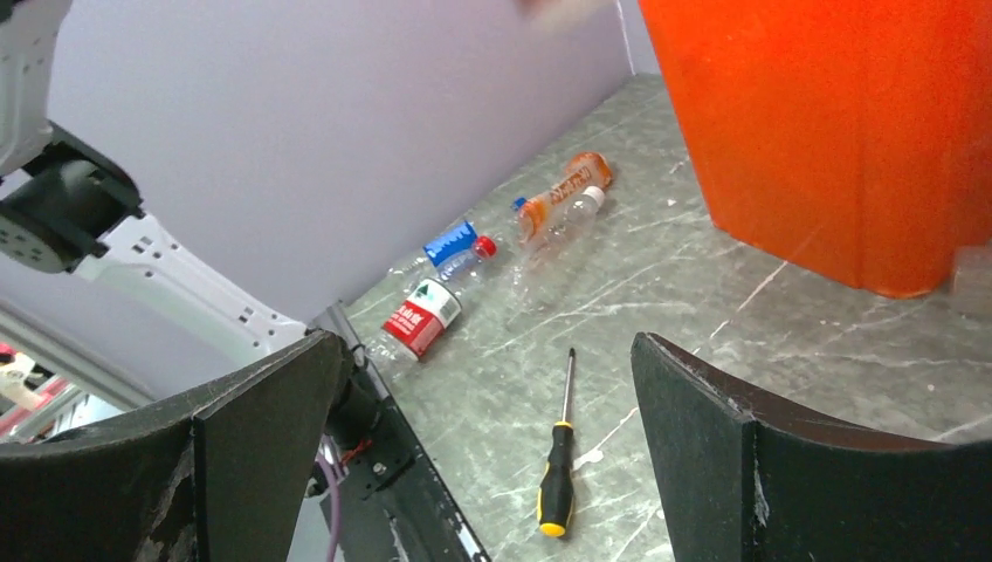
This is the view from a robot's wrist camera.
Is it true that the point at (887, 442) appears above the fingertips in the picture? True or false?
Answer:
false
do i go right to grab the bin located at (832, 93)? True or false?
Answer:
true
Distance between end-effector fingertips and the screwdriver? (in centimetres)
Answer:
32.7cm
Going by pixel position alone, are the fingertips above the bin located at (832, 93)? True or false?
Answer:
false
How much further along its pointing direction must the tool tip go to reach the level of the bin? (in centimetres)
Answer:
24.0cm
